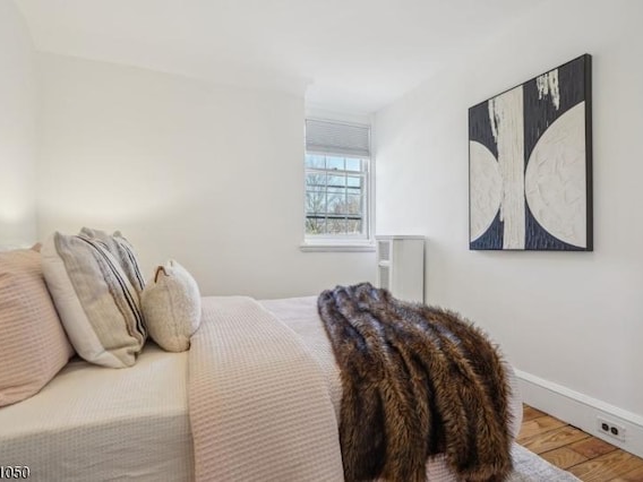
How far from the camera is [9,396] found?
87 centimetres

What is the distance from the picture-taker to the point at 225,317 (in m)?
1.59

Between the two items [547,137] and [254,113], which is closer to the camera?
[547,137]

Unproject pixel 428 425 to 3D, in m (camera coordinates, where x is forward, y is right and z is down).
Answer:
(1.00, 0.30, 0.52)

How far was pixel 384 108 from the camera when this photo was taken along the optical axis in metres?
3.73

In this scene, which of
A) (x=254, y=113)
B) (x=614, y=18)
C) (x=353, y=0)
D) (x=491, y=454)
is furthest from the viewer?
(x=254, y=113)

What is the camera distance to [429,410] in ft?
3.34

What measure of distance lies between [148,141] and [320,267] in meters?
1.84

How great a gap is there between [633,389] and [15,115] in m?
3.68

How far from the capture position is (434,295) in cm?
303

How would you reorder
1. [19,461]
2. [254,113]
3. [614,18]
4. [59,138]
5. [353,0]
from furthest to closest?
[254,113] → [59,138] → [353,0] → [614,18] → [19,461]

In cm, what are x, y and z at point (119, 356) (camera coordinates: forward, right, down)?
(112, -62, 36)

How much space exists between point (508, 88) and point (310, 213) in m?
2.03

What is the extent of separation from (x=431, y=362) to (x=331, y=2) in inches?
83.2

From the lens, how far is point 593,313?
184 cm

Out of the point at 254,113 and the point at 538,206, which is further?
the point at 254,113

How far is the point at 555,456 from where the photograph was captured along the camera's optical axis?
164cm

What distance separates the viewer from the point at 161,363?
113 centimetres

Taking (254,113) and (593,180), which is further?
(254,113)

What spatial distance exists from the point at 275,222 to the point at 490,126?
1.93 meters

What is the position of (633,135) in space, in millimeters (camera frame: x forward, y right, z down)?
(1668, 1493, -506)

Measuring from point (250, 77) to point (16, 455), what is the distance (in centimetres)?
300

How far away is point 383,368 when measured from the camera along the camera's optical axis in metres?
1.07
